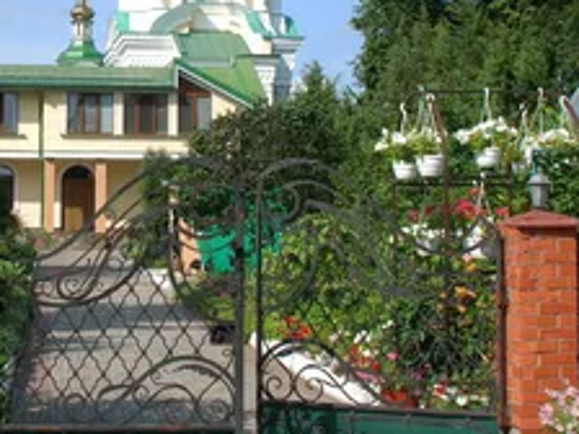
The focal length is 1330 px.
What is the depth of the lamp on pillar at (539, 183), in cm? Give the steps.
Endpoints: (537, 156), (537, 210)
Physical size ≈ 34.6 cm
Size in the image = 210 − 156 = 54 px
Distance = focal length × physical size / size in the image = 1330 × 34.6 / 54 = 852.2 cm
